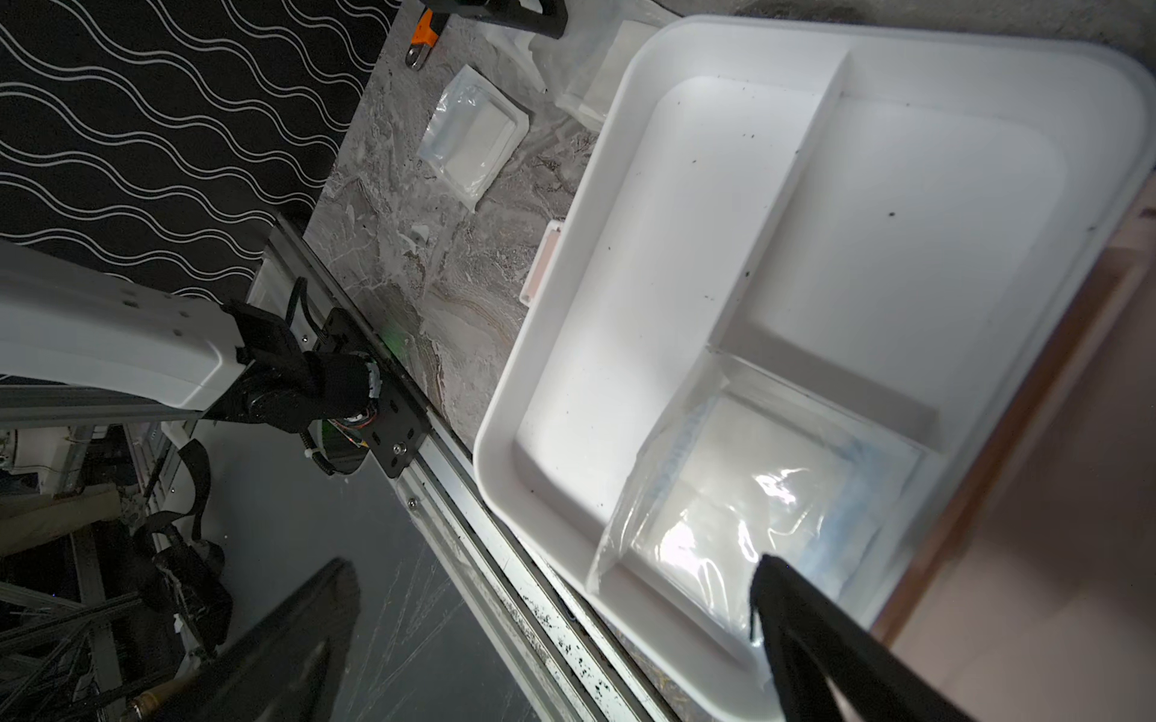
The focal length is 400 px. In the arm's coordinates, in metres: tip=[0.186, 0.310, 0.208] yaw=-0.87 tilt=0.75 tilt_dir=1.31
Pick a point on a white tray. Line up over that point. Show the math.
White tray: at (929, 169)
Spot straight below the gripper: (663, 503)
Gap right in the image: about 0.098 m
Gap up in the image: about 0.116 m
Image right, in the arm's axes = (cos(yaw), sin(yaw)) = (cos(-0.87), sin(-0.87)) = (0.645, -0.764)
Image up, in the arm's axes = (-sin(yaw), cos(yaw)) = (0.764, 0.645)
Move = gap right * image right + gap up * image up = 0.098 * (0.645, -0.764) + 0.116 * (0.764, 0.645) = (0.152, 0.000) m
Goal = tip + move = (0.186, 0.310) + (0.152, 0.000) = (0.338, 0.310) m
Length of the move = sqrt(0.152^2 + 0.000^2) = 0.152 m
Lined up before moving (within 0.02 m)? 0.152 >= 0.02, so no
